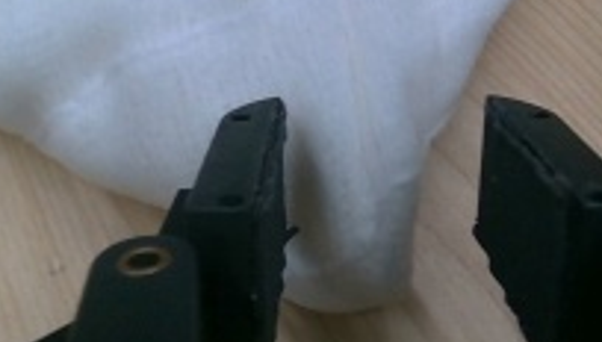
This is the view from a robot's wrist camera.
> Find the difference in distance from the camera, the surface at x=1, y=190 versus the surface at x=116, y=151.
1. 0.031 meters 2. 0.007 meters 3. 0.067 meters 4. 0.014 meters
1. 0.031 meters
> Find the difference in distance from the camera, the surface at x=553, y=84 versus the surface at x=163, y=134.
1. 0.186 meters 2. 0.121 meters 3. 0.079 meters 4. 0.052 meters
4. 0.052 meters
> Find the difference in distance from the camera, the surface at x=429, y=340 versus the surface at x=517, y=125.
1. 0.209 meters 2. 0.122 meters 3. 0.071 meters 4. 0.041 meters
4. 0.041 meters
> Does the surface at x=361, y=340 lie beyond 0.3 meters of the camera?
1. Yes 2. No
2. No
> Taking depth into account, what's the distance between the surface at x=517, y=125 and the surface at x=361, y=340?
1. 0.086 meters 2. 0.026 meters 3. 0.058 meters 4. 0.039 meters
3. 0.058 meters
